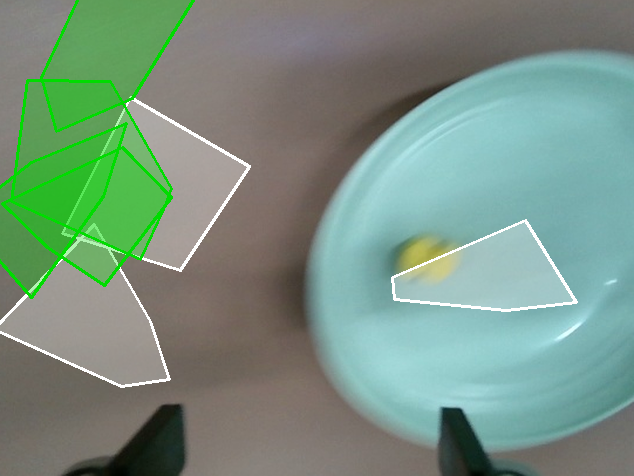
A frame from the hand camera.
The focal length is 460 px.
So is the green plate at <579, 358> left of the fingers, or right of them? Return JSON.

{"answer": "right"}

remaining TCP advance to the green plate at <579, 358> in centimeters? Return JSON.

{"answer_cm": 8.7}

